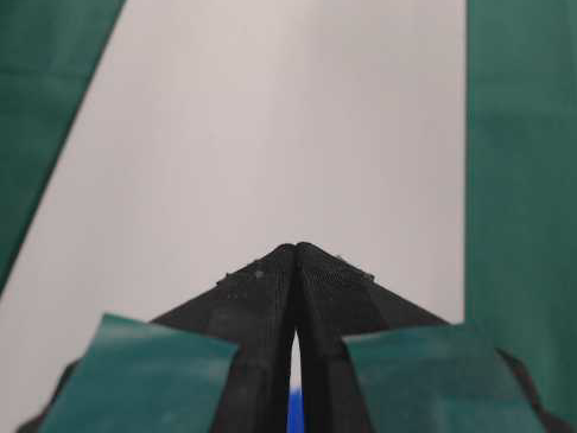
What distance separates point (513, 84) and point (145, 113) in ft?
0.624

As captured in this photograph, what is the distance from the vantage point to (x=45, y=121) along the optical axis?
0.383 metres

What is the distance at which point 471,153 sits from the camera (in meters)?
0.367

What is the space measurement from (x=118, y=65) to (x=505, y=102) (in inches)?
8.01

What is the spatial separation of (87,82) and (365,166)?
156 mm

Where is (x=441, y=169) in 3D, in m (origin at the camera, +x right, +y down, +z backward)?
(0.072, -0.022, -0.360)

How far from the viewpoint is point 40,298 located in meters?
0.321

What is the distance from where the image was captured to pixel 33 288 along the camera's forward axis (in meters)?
0.324

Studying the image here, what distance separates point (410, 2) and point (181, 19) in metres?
0.131

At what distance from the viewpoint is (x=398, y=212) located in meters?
0.345

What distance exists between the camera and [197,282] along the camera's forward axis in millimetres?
325

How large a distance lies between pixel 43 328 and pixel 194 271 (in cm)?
6.7

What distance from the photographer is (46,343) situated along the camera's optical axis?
309 mm

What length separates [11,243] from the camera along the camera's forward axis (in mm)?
338

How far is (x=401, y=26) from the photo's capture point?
0.422 m

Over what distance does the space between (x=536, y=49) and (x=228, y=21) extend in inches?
6.65

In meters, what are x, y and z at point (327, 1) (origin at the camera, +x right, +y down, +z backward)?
(0.022, -0.123, -0.438)

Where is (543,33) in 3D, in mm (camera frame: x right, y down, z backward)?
(140, -100, -420)
